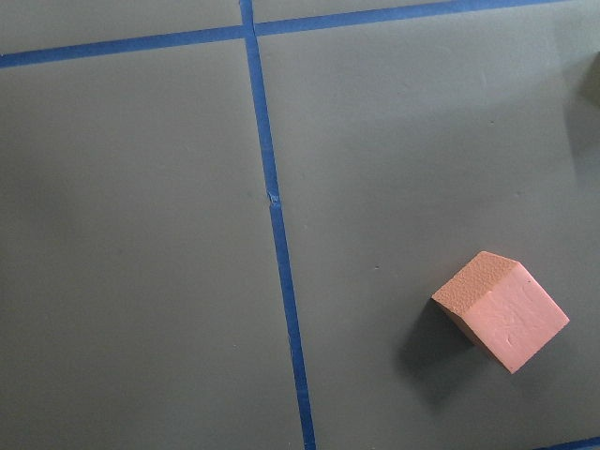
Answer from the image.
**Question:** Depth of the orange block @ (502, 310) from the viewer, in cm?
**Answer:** 31.5 centimetres.

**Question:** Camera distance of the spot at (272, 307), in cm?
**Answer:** 36.0 centimetres.

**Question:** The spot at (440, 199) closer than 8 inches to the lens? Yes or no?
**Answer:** No.

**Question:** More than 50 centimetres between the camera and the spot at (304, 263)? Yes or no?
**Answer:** No.

